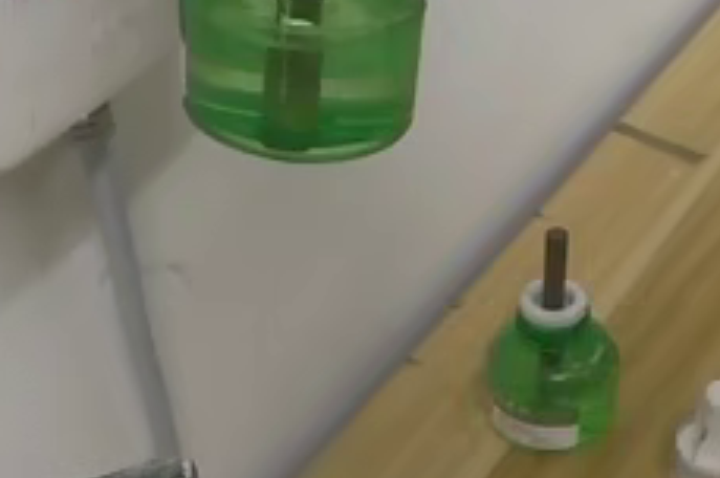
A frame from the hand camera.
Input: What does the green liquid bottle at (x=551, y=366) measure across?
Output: 3.7 cm
